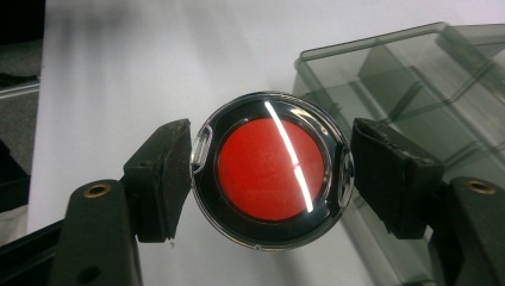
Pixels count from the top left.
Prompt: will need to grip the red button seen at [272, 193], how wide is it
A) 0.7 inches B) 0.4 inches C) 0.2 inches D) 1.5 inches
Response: D

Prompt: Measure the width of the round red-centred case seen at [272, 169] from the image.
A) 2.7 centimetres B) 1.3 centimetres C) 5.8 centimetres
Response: C

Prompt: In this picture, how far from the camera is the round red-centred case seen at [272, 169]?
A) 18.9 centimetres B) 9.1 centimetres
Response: B

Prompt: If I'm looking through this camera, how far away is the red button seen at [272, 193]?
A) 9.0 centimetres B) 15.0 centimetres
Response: A

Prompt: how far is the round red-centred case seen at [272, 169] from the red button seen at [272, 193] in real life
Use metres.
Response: 0.008 metres

